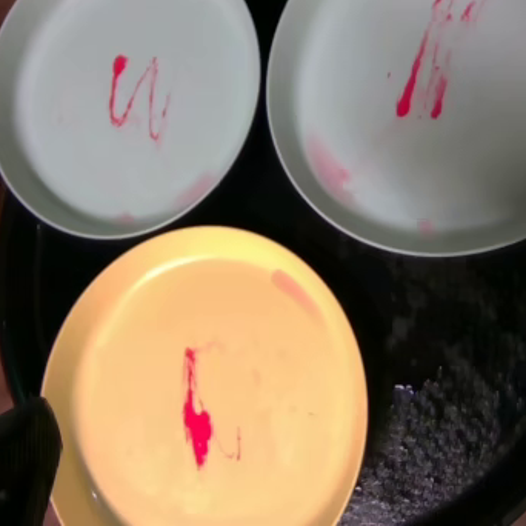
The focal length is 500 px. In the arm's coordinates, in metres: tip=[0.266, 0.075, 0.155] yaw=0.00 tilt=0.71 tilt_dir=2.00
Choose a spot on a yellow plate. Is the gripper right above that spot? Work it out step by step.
Yellow plate: pixel (211, 380)
Where the gripper would land: (401, 382)
Offset right in the image ≈ -0.098 m
Offset up in the image ≈ -0.001 m
Image right, in the arm's axes = (cos(yaw), sin(yaw)) = (cos(0.00), sin(0.00)) = (1.000, 0.000)
Image up, in the arm's axes = (-sin(yaw), cos(yaw)) = (0.000, 1.000)
Move = offset right × image right + offset up × image up = -0.098 × (1.000, 0.000) + (-0.001) × (0.000, 1.000) = (-0.098, -0.001) m
Target = tip + move = (0.266, 0.075) + (-0.098, -0.001) = (0.168, 0.074) m
Distance to move = √((-0.098)² + (-0.001)²) = 0.098 m
Lined up (within 0.02 m)? 0.098 ≥ 0.02, so no
